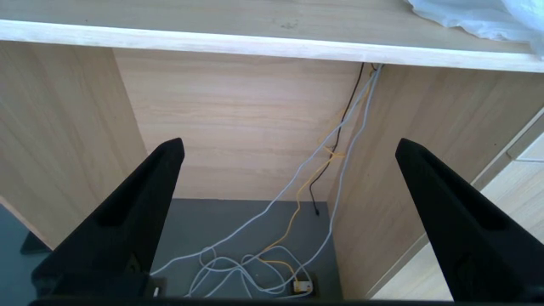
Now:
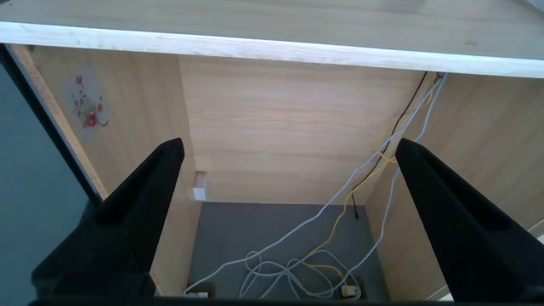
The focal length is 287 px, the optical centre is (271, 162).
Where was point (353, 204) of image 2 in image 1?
[311, 200]
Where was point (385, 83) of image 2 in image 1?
[325, 77]
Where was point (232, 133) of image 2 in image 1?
[180, 127]
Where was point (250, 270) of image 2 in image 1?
[203, 266]
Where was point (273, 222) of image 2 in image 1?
[232, 217]
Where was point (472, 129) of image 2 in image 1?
[399, 121]
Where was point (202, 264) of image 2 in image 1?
[156, 258]
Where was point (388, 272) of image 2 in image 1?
[342, 268]
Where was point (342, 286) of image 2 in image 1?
[293, 282]
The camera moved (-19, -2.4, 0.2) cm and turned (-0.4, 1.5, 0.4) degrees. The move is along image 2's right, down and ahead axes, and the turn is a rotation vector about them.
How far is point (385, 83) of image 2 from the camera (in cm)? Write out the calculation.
In image 1: (325, 77)
Lens distortion: small
Corrected for the turn = (325, 77) rotated by (0.4, -1.5, -0.4) degrees = (317, 75)
Parallax in x = 317 - 385 = -68 px
Pixels from centre = 317 - 271 = 46 px
Depth = (focal length * move right - pixels from centre * move ahead) / parallax = (287 * (-19) - 46 * 0.2) / (-68) = (-5453 - 9.2) / (-68) = -5462.2 / (-68) = 80.3 cm
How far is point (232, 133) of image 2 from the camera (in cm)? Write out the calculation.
In image 1: (180, 127)
Lens distortion: small
Corrected for the turn = (180, 127) rotated by (0.4, -1.5, -0.4) degrees = (171, 125)
Parallax in x = 171 - 232 = -61 px
Pixels from centre = 171 - 271 = -100 px
Depth = (focal length * move right - pixels from centre * move ahead) / parallax = (287 * (-19) - (-100) * 0.2) / (-61) = (-5453 - (-20)) / (-61) = -5433 / (-61) = 89.1 cm
